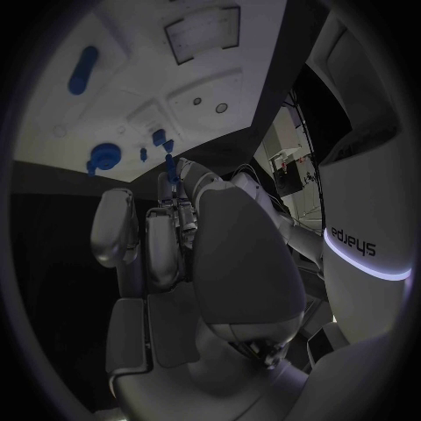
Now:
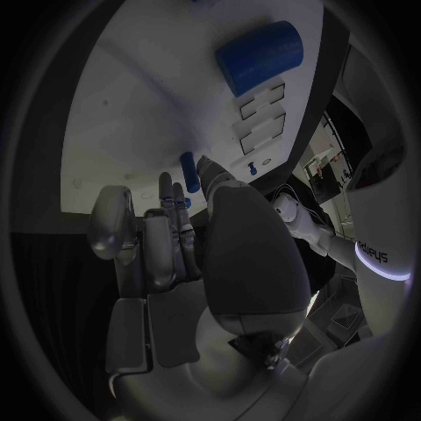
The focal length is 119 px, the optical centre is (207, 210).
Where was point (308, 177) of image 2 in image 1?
[272, 170]
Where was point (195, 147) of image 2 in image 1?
[101, 42]
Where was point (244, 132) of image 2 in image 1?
[172, 22]
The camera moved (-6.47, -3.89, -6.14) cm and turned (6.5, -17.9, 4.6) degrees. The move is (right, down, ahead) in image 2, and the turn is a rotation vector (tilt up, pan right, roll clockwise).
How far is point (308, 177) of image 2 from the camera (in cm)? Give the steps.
Match in image 1: (272, 170)
Lens distortion: too large to triangulate
Depth by eye: about 120.8 cm
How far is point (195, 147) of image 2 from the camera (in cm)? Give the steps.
Match in image 1: (101, 42)
Lens distortion: too large to triangulate
Depth by eye: about 13.1 cm
